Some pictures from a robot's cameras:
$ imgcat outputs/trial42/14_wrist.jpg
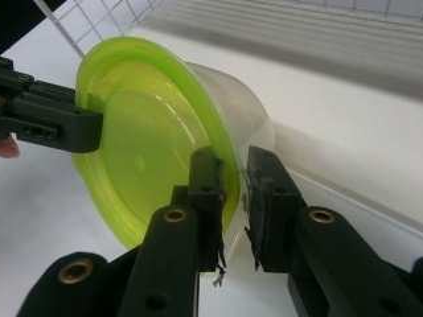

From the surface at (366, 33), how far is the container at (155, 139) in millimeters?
roughly 198 mm

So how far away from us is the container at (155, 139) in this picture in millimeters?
Its depth is about 136 mm.

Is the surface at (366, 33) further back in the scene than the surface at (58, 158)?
no

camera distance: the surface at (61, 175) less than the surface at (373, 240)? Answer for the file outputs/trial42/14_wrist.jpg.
no

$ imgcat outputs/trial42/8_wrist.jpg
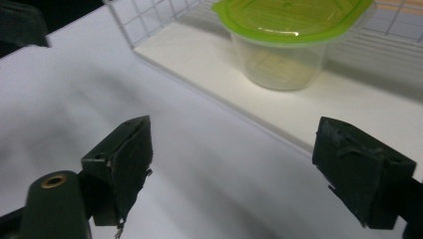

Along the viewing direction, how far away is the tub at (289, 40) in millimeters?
Close to 139 mm.

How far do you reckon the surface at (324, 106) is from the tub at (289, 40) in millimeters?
About 67 mm, straight-line.

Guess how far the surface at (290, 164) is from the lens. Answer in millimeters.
Approximately 164 mm.

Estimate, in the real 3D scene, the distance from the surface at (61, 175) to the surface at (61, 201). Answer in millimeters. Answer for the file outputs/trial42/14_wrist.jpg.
Just about 29 mm.

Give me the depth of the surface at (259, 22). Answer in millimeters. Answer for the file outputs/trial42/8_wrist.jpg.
Roughly 159 mm from the viewpoint.

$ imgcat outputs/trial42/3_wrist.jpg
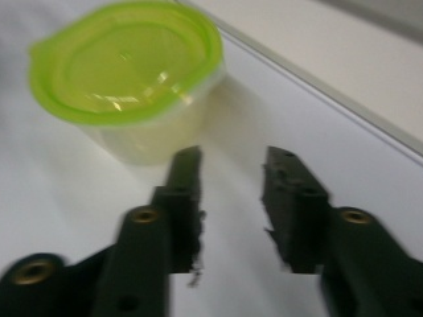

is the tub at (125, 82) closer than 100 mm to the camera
no

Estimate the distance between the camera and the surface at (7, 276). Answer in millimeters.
Maybe 55 mm.

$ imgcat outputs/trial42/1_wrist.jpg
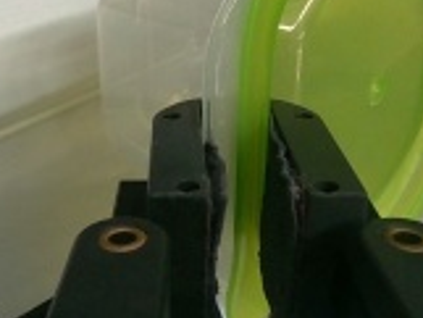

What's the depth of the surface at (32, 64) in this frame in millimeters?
Looks like 181 mm.

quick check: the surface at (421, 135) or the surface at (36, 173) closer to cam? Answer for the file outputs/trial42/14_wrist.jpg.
It's the surface at (421, 135).

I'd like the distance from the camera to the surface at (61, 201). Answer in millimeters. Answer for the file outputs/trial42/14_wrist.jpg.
Close to 242 mm.

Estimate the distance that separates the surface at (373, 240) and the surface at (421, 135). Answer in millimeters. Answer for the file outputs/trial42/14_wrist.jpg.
Somewhere around 71 mm.

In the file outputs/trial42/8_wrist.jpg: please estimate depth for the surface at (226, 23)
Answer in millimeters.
Somewhere near 161 mm.

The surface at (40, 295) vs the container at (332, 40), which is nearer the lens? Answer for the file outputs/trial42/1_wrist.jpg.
The container at (332, 40), it seems.

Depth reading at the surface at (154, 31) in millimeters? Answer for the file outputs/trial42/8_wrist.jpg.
293 mm.

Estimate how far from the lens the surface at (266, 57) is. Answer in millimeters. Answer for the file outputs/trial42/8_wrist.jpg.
166 mm from the camera.

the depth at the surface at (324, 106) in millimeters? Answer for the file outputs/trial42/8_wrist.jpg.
Estimated at 174 mm.

